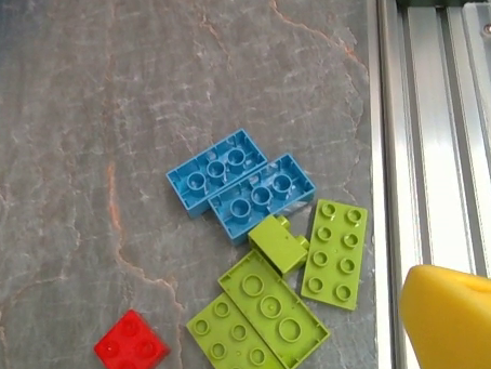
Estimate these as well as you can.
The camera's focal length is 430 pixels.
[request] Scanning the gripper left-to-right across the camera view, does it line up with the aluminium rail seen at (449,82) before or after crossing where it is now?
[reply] after
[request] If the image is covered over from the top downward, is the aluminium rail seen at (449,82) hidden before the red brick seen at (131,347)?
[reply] yes
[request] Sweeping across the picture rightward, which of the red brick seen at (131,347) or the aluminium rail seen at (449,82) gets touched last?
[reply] the aluminium rail
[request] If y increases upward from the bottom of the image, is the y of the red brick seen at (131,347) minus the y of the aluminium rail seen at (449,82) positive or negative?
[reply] negative
